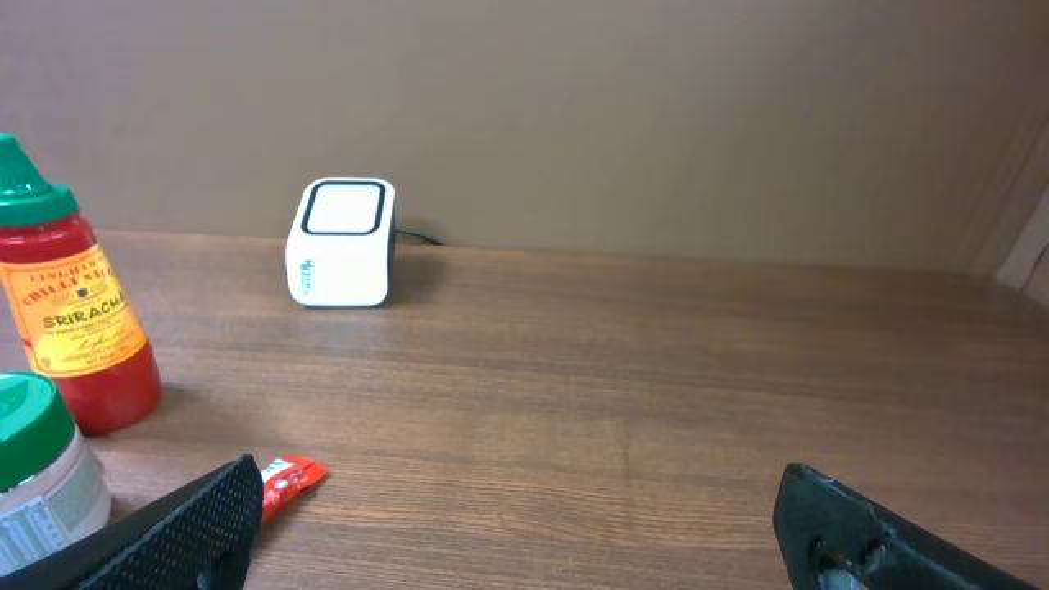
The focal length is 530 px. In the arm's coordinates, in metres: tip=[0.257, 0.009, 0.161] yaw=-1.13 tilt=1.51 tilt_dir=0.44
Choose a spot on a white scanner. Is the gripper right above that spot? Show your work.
White scanner: at (340, 238)
Going straight down, the gripper lands: below the image
Error right in the image ≈ -0.157 m
Error up in the image ≈ 0.375 m
Image right, in the arm's axes = (cos(yaw), sin(yaw)) = (cos(-1.13), sin(-1.13)) = (0.427, -0.904)
Image up, in the arm's axes = (-sin(yaw), cos(yaw)) = (0.904, 0.427)
Move = error right × image right + error up × image up = -0.157 × (0.427, -0.904) + 0.375 × (0.904, 0.427) = (0.272, 0.302) m
New position = tip + move = (0.257, 0.009) + (0.272, 0.302) = (0.529, 0.311) m
Distance to move = √(0.272² + 0.302²) = 0.406 m
Lined up (within 0.02 m)? 0.406 ≥ 0.02, so no
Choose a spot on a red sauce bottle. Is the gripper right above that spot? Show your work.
Red sauce bottle: at (86, 341)
Going straight down, the gripper lands: below the image
Error right in the image ≈ -0.250 m
Error up in the image ≈ 0.191 m
Image right, in the arm's axes = (cos(yaw), sin(yaw)) = (cos(-1.13), sin(-1.13)) = (0.427, -0.904)
Image up, in the arm's axes = (-sin(yaw), cos(yaw)) = (0.904, 0.427)
Move = error right × image right + error up × image up = -0.250 × (0.427, -0.904) + 0.191 × (0.904, 0.427) = (0.066, 0.308) m
New position = tip + move = (0.257, 0.009) + (0.066, 0.308) = (0.323, 0.317) m
Distance to move = √(0.066² + 0.308²) = 0.315 m
Lined up (within 0.02 m)? 0.315 ≥ 0.02, so no
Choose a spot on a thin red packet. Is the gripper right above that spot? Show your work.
Thin red packet: at (292, 472)
Going straight down, the gripper lands: below the image
Error right in the image ≈ -0.124 m
Error up in the image ≈ 0.152 m
Image right, in the arm's axes = (cos(yaw), sin(yaw)) = (cos(-1.13), sin(-1.13)) = (0.427, -0.904)
Image up, in the arm's axes = (-sin(yaw), cos(yaw)) = (0.904, 0.427)
Move = error right × image right + error up × image up = -0.124 × (0.427, -0.904) + 0.152 × (0.904, 0.427) = (0.084, 0.177) m
New position = tip + move = (0.257, 0.009) + (0.084, 0.177) = (0.341, 0.186) m
Distance to move = √(0.084² + 0.177²) = 0.196 m
Lined up (within 0.02 m)? 0.196 ≥ 0.02, so no
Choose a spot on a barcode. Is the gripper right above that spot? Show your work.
Barcode: at (30, 533)
Going straight down, the gripper lands: below the image
Error right in the image ≈ -0.212 m
Error up in the image ≈ 0.089 m
Image right, in the arm's axes = (cos(yaw), sin(yaw)) = (cos(-1.13), sin(-1.13)) = (0.427, -0.904)
Image up, in the arm's axes = (-sin(yaw), cos(yaw)) = (0.904, 0.427)
Move = error right × image right + error up × image up = -0.212 × (0.427, -0.904) + 0.089 × (0.904, 0.427) = (-0.010, 0.230) m
New position = tip + move = (0.257, 0.009) + (-0.010, 0.230) = (0.247, 0.239) m
Distance to move = √((-0.010)² + 0.230²) = 0.230 m
Lined up (within 0.02 m)? 0.230 ≥ 0.02, so no
